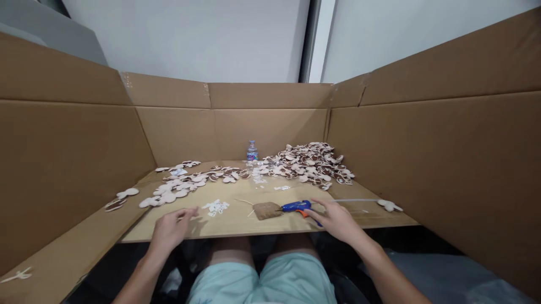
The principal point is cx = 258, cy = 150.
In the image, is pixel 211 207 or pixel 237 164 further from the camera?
pixel 237 164

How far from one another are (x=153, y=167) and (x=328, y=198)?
0.884m

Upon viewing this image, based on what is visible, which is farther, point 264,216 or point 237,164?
point 237,164

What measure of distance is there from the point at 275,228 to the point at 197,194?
13.43 inches

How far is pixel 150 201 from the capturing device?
0.457 metres

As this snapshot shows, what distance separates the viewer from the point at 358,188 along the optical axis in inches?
22.34

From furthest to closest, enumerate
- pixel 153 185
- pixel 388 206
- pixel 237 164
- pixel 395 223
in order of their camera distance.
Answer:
pixel 237 164
pixel 153 185
pixel 388 206
pixel 395 223

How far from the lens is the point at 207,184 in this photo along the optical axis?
609 mm

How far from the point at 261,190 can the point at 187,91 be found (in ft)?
2.559

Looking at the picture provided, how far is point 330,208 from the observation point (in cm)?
29.7

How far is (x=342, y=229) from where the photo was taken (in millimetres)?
262

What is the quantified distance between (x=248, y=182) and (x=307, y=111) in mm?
668

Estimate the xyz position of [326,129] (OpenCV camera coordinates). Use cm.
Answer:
(44.1, -18.4, 86.4)

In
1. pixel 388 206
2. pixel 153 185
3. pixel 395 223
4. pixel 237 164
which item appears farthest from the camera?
pixel 237 164

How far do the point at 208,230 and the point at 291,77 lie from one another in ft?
3.816

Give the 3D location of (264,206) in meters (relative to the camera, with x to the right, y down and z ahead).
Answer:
(0.023, 0.255, 0.456)

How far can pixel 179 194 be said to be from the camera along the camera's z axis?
1.706 ft

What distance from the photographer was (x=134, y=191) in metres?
0.531

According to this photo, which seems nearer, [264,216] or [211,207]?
[264,216]

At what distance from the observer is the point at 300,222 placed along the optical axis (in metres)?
0.393

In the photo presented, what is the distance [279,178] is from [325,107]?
65.1 centimetres

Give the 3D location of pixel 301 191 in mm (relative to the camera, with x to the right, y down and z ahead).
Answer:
(182, 227, 553)

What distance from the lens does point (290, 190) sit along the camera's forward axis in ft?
1.830
